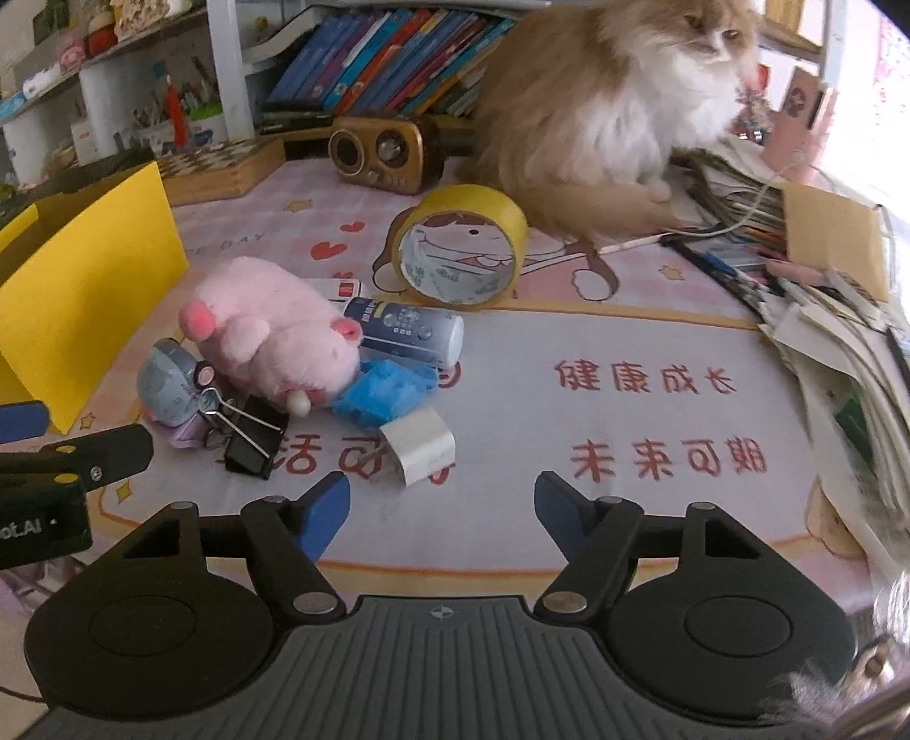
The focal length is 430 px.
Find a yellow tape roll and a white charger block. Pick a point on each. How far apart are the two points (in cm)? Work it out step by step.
Yellow tape roll: pixel (437, 240), depth: about 37.3 cm
White charger block: pixel (418, 440), depth: about 19.6 cm
Offset across the image: about 15.4 cm
Depth offset = 37.3 - 19.6 = 17.7 cm
Straight-line distance = sqrt(offset across the image^2 + depth offset^2) = sqrt(15.4^2 + 17.7^2) = 23.5 cm
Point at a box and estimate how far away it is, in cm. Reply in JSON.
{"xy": [90, 260], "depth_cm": 22.9}
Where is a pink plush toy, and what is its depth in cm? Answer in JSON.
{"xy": [257, 322], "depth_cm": 20.3}
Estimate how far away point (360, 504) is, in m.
0.201
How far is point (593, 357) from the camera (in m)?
0.269
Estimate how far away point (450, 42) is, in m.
0.493
